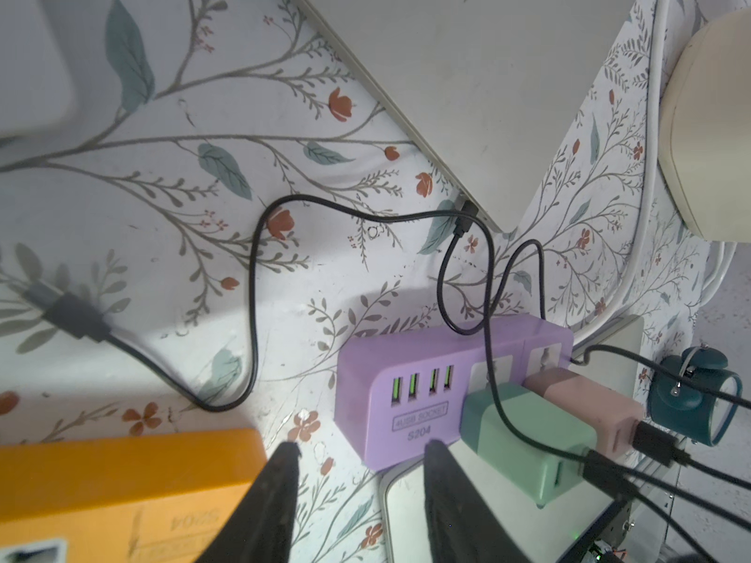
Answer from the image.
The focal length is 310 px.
The off-center distance of the teal charger at <542, 474> from the gripper centerline is eight centimetres to the right.
The separation between the fingertips and the purple power strip measures five centimetres.
